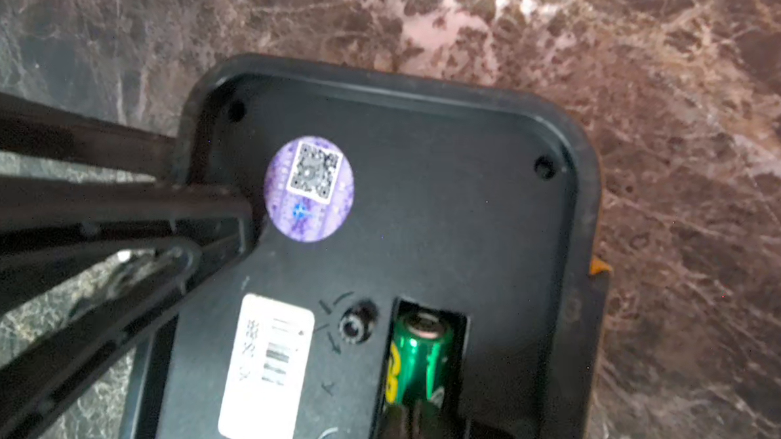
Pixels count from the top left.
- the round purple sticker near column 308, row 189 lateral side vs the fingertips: left
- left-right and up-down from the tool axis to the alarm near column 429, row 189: right 0.5 centimetres; up 4.1 centimetres
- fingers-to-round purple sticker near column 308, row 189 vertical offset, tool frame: up 3.8 centimetres
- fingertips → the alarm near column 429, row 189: 4.7 centimetres
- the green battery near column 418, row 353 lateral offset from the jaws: right 0.2 centimetres
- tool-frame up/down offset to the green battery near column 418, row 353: up 1.4 centimetres
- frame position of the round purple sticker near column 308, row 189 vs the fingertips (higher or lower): higher
